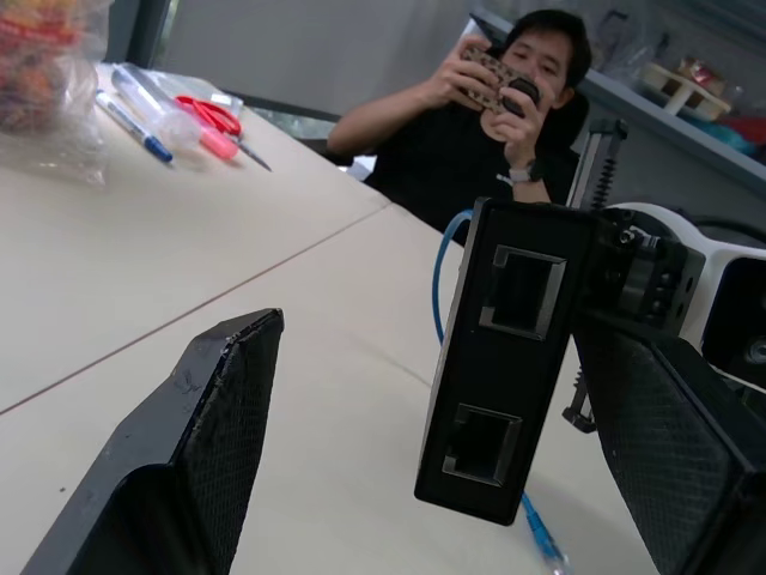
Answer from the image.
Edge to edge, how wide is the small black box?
22 mm
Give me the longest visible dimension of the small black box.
63 mm
